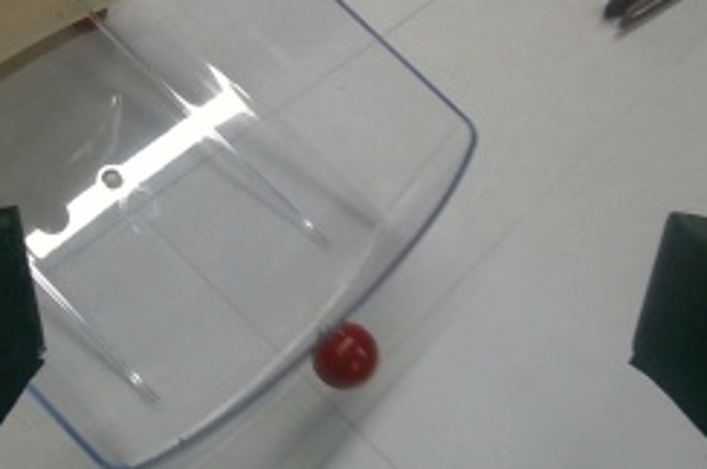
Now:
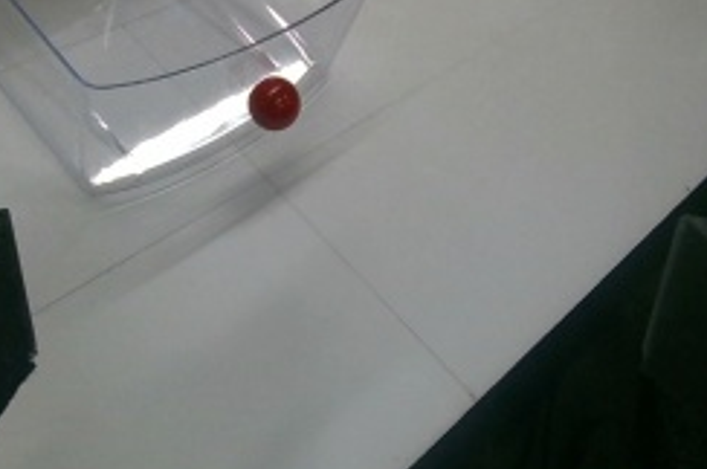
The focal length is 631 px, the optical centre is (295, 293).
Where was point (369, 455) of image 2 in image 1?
out of view
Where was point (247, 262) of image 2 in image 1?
out of view
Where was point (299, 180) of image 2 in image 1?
[376, 406]
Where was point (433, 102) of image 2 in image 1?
[522, 258]
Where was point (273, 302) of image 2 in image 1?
out of view
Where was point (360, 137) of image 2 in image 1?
[442, 326]
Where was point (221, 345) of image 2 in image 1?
out of view
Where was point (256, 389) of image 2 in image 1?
out of view
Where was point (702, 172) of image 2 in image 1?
out of view
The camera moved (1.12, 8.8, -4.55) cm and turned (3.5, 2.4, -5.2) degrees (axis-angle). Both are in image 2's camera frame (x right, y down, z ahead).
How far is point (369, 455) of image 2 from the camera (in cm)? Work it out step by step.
In image 1: out of view, so can't triangulate
Depth ≈ 18.8 cm
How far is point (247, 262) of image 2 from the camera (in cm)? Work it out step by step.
In image 1: out of view, so can't triangulate
Depth ≈ 21.2 cm
